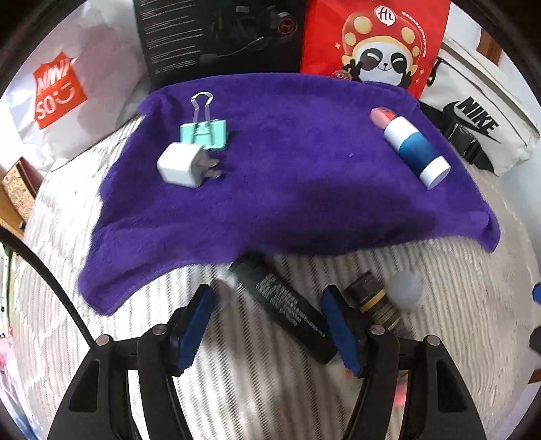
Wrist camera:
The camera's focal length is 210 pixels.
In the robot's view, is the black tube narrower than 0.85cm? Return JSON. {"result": false}
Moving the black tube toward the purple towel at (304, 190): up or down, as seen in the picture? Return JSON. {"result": "up"}
